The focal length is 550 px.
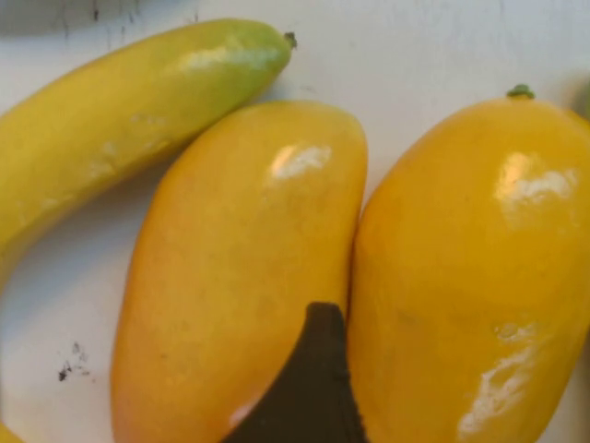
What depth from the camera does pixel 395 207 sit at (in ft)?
0.413

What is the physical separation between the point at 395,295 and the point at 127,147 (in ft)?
0.268

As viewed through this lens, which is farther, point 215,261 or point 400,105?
point 400,105

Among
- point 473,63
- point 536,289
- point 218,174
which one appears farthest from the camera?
point 473,63

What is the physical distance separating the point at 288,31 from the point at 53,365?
0.465 feet

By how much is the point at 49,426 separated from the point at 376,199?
15.3cm

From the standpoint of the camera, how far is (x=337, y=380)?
79 millimetres

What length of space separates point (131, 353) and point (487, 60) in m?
0.132

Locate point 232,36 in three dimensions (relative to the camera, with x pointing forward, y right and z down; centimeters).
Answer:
(15.1, -1.6, -5.2)

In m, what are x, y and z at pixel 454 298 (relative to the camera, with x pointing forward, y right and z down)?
(0.115, 0.033, 0.014)

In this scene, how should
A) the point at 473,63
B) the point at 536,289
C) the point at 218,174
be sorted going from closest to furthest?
1. the point at 536,289
2. the point at 218,174
3. the point at 473,63

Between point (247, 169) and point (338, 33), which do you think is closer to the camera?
point (247, 169)

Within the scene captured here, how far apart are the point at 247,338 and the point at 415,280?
0.042m

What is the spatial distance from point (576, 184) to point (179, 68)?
0.335 ft

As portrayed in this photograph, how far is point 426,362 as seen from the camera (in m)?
0.119

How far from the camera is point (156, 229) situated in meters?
0.139

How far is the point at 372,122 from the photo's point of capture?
17.6cm

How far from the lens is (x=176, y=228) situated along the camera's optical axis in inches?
5.30

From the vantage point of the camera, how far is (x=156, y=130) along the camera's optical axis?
15.2cm

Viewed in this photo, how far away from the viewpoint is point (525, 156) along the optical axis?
11.5 cm

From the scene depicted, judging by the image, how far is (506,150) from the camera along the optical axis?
4.56 inches

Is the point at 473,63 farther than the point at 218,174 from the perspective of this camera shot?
Yes

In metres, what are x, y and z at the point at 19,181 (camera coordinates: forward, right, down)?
(0.151, -0.073, -0.013)
